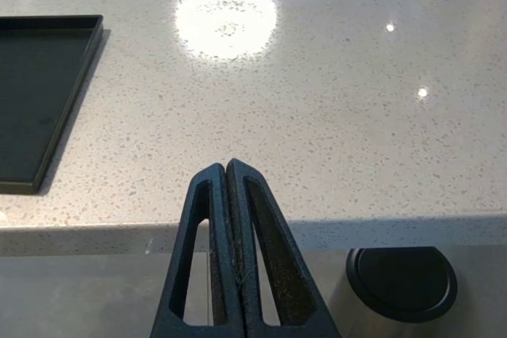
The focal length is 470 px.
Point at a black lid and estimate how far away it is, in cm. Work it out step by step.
Position in the image: (401, 277)
Endpoints: (350, 284), (456, 284)
Apparent span = 456 - 350 = 106 px
True span: about 18.3 cm
Distance = focal length * true span / apparent span = 470 * 18.3 / 106 = 81.1 cm
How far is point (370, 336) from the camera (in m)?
0.843
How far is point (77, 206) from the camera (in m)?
0.333
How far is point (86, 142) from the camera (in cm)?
37.8
